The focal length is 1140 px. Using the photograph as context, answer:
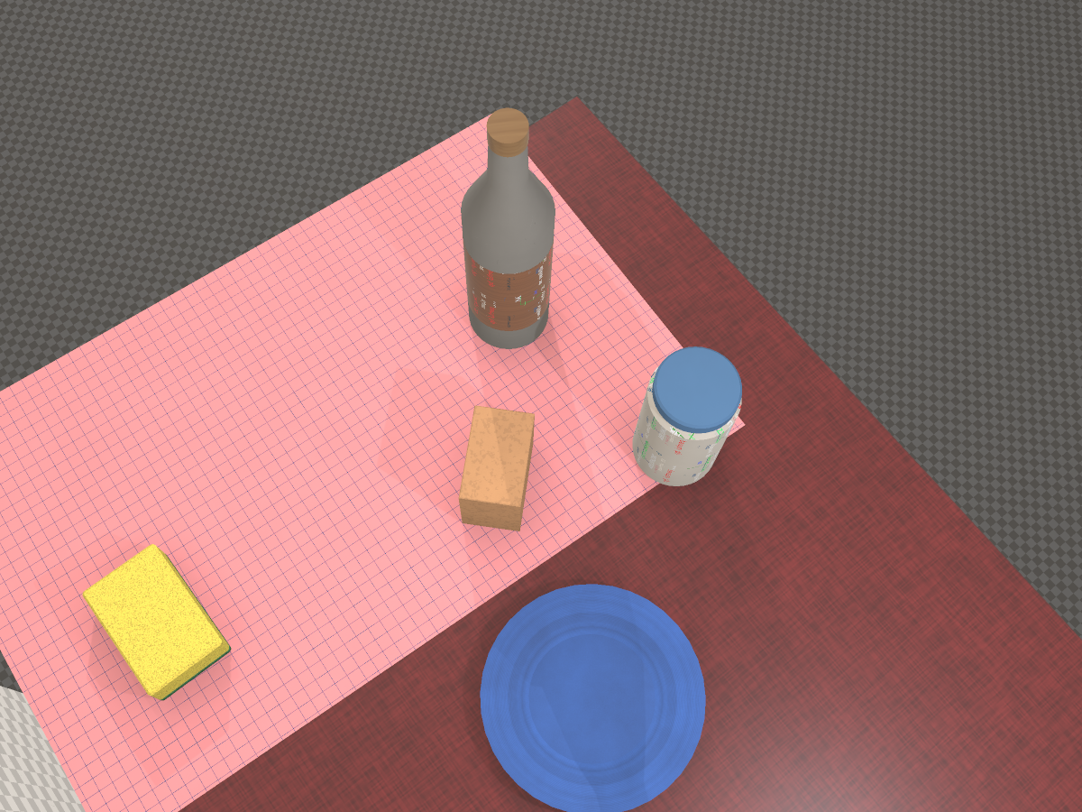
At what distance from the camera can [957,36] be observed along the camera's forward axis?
6.574 ft

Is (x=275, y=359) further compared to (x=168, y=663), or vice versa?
(x=275, y=359)

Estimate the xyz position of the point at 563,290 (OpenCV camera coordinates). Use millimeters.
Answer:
(21, -111, 1098)

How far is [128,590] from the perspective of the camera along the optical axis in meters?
0.946

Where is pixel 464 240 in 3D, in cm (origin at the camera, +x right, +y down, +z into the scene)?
(-6.2, -13.5, 93.2)

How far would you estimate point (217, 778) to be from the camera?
929mm

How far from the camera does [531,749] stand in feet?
3.066

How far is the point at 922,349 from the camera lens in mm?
1781

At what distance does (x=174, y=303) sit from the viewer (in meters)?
1.083

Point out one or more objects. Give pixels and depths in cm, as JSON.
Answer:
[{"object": "sponge", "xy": [156, 622], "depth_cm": 93.7}, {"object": "bottle", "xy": [508, 239], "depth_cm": 89.2}]

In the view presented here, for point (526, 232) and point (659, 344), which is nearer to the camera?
point (526, 232)

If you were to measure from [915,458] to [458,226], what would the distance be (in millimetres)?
912

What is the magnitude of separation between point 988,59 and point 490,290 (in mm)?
1402

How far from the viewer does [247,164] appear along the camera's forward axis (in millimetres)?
1873

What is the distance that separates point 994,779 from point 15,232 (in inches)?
63.19

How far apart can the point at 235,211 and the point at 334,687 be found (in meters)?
1.089

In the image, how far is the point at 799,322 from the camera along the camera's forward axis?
1.793 meters

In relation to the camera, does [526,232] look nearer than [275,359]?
Yes
